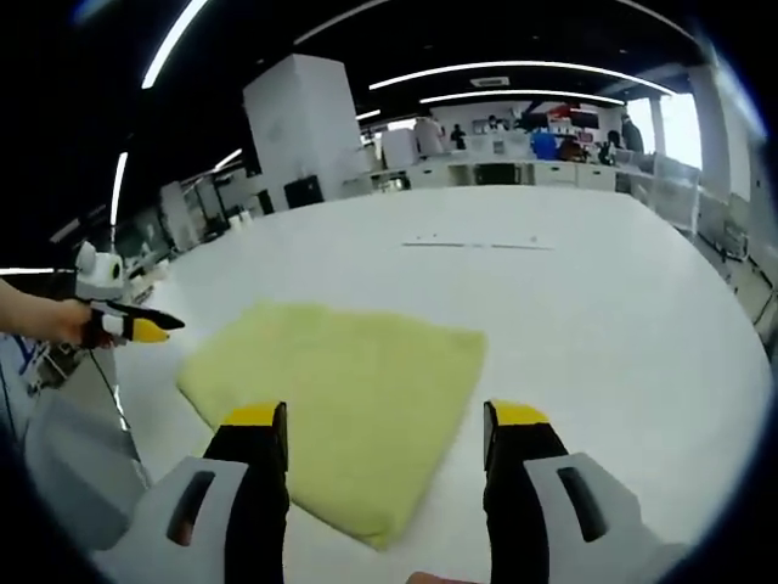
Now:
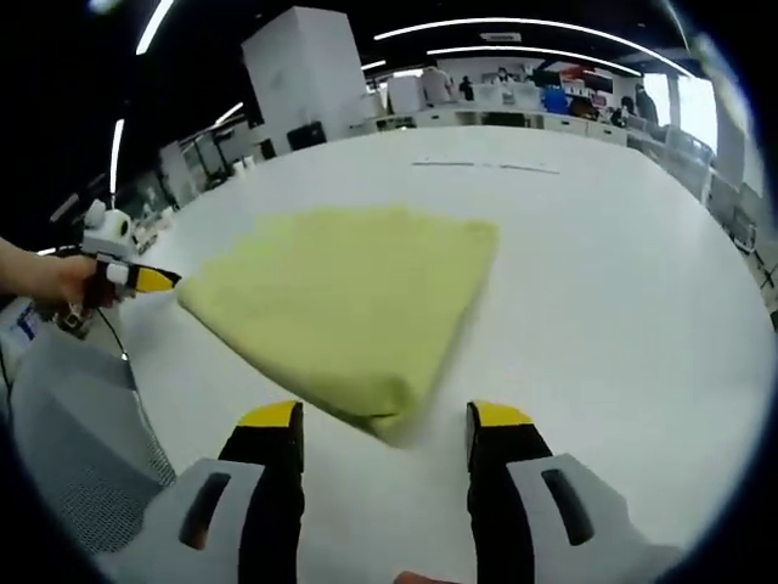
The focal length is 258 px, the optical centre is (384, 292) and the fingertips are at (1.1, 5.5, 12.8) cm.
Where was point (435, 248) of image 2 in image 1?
[421, 368]
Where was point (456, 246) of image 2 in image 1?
[441, 365]
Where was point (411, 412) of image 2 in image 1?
[397, 530]
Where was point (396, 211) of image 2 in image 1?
[386, 316]
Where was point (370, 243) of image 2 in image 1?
[357, 357]
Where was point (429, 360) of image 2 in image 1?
[413, 488]
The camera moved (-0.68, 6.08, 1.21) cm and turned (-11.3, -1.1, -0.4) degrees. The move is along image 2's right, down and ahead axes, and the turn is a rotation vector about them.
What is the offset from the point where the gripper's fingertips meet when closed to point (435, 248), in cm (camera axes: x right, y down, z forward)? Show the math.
In image 1: (421, 368)
Lens distortion: small
With the camera's turn undone = (421, 368) rotated by (11.3, 1.1, 0.4) degrees = (424, 315)
Disparity in y = 315 - 248 = 67 px
Pixels from centre = 315 - 292 = 23 px
Depth = (focal length * move down - pixels from centre * move ahead) / disparity = (258 * 6.08 - 23 * 1.21) / 67 = (1568.64 - 27.83) / 67 = 1540.81 / 67 = 23.0 cm
Right of the camera ~ 4.7 cm
Down from the camera ~ -4.0 cm
From the fingertips = (right, down, depth) - fingertips = (4.7, -4.0, 23.0) - (1.1, 5.5, 12.8) = (3.6, -9.5, 10.2) cm
Between the fingers? no
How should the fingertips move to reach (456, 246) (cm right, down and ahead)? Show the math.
In image 1: (441, 365)
Lens distortion: too large to triangulate
Estimated depth ~ 21.9 cm
Right of the camera ~ 6.4 cm
Down from the camera ~ -4.1 cm
From the fingertips = (right, down, depth) - fingertips = (6.4, -4.1, 21.9) - (1.1, 5.5, 12.8) = (5.3, -9.6, 9.1) cm
Between the fingers? no
